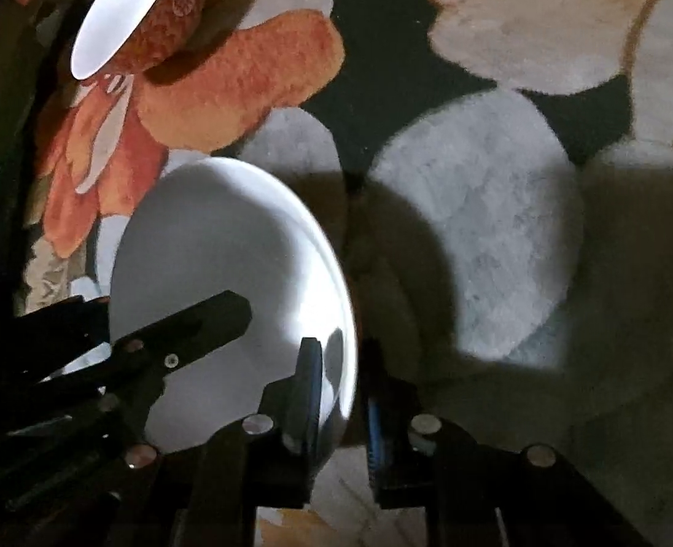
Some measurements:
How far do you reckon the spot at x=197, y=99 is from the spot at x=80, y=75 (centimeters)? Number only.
8
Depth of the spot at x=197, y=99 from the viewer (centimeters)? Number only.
18
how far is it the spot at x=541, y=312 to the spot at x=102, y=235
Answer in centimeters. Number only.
26
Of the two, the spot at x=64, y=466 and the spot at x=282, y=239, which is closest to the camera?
spot at x=64, y=466
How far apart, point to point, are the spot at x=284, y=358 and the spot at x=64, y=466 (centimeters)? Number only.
9
